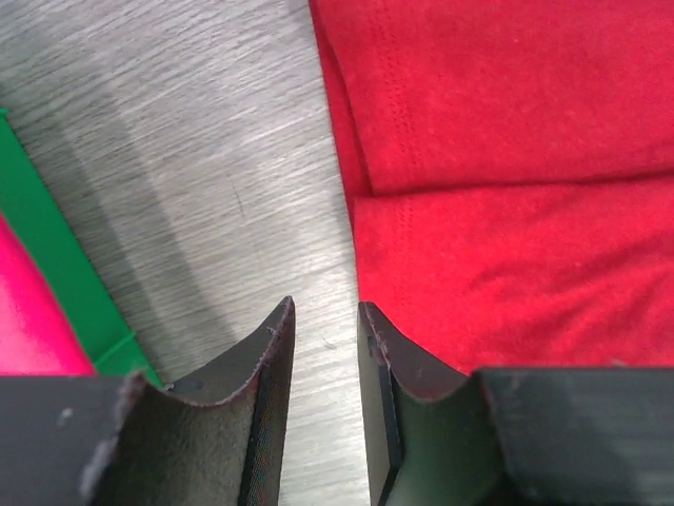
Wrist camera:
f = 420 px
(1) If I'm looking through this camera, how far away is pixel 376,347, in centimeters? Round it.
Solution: 10 cm
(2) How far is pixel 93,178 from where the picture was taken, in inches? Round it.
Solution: 8 in
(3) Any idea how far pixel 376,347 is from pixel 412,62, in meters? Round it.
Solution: 0.14 m
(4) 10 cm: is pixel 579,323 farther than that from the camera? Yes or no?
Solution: yes
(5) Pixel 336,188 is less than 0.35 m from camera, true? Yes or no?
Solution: yes
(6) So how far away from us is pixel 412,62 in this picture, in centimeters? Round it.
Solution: 18 cm
